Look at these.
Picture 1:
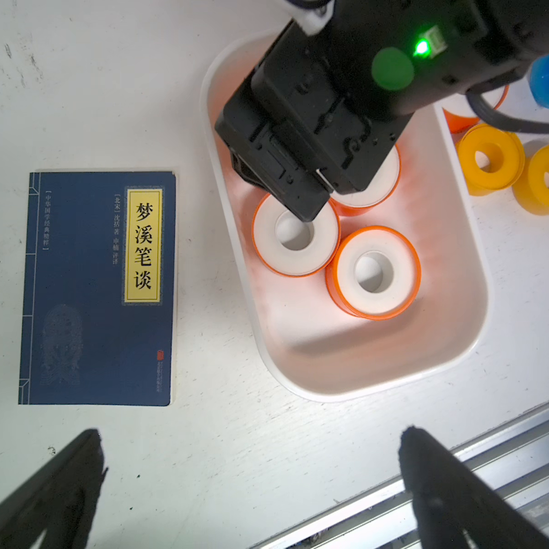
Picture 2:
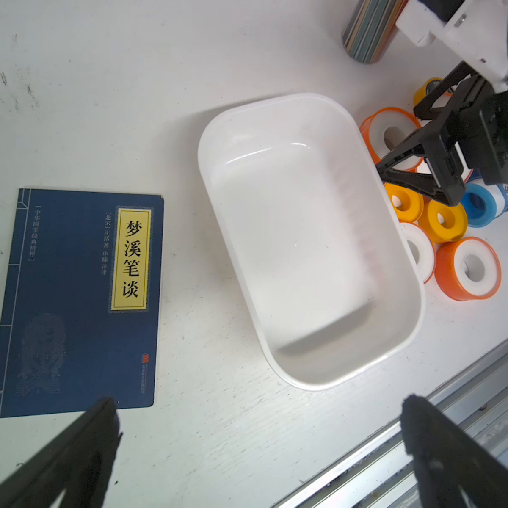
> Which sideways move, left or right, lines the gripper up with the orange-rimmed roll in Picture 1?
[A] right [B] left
[A]
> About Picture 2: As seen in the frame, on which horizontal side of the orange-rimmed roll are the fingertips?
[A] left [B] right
[A]
